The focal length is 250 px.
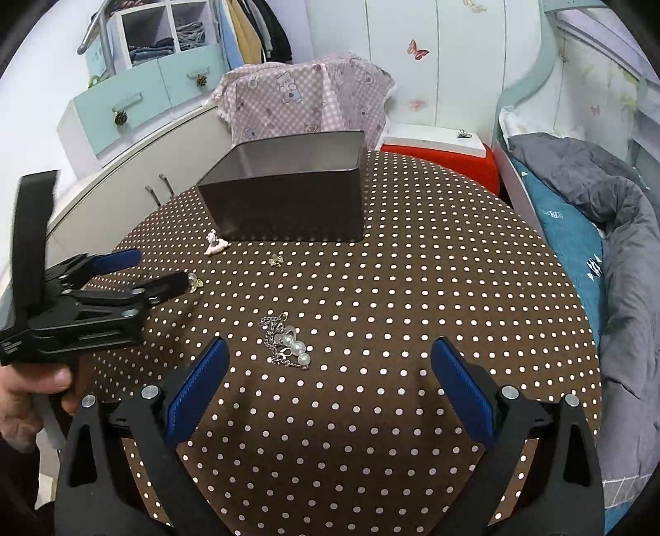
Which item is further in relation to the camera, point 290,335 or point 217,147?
point 217,147

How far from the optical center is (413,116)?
1.294m

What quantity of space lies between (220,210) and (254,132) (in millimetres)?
931

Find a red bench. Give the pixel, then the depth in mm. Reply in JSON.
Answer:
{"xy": [437, 153], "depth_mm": 1111}

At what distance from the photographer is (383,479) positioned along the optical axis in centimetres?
9.7

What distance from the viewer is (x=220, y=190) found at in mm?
195

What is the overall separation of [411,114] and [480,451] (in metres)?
1.641

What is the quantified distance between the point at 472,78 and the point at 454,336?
1.570 m

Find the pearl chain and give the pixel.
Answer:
[289,342]

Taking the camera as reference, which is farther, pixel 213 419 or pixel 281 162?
pixel 281 162

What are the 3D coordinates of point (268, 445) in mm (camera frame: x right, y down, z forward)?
(-34, 100, 116)

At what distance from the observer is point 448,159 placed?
3.633ft

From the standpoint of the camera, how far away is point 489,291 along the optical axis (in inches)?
6.48

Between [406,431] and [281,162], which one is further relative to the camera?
[281,162]

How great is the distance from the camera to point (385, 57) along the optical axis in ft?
3.491

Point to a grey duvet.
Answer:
(611, 215)

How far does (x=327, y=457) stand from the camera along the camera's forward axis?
11.0cm

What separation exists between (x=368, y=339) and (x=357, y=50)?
5.291 ft

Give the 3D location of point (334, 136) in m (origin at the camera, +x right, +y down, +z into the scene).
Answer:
(0.006, -0.129, 0.225)

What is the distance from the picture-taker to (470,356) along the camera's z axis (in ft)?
0.446
